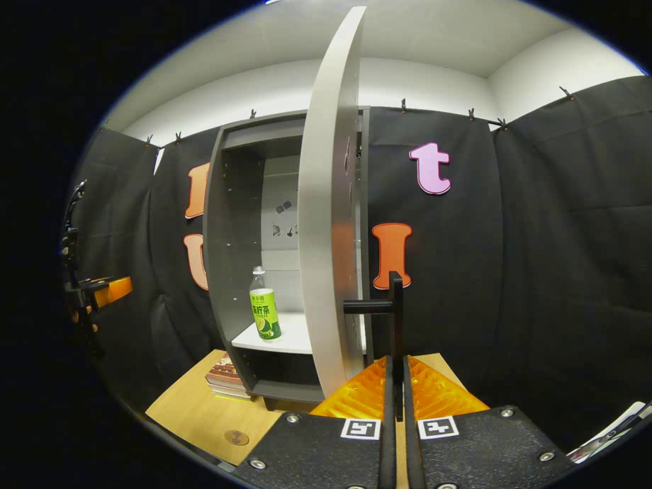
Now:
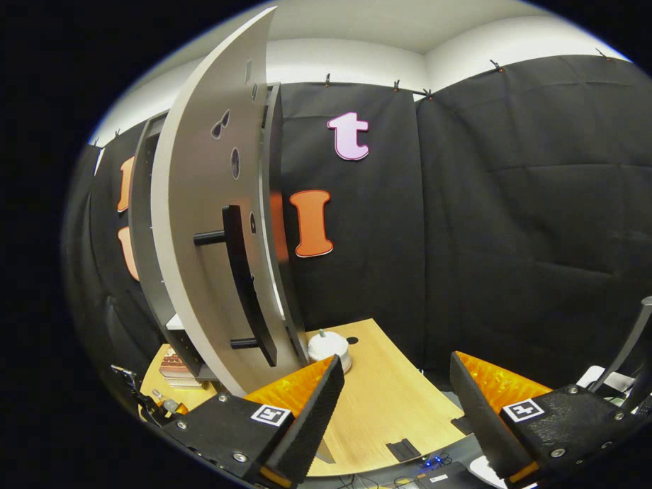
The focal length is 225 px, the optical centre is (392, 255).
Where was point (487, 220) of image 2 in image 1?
[567, 261]
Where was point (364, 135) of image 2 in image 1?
[445, 168]
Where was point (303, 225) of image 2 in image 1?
[384, 258]
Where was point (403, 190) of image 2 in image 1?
[484, 227]
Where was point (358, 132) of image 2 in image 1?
[440, 164]
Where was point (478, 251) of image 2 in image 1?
[555, 293]
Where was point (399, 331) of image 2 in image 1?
[463, 367]
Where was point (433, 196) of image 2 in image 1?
[513, 233]
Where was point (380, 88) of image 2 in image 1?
[456, 117]
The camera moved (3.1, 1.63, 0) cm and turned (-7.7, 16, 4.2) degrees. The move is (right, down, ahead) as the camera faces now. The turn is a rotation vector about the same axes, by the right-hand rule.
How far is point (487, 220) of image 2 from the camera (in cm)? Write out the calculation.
In image 1: (567, 261)
Lens distortion: too large to triangulate
Depth ~ 32.9 cm
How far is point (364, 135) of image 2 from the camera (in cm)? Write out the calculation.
In image 1: (445, 168)
Lens distortion: too large to triangulate
Depth ~ 36.8 cm
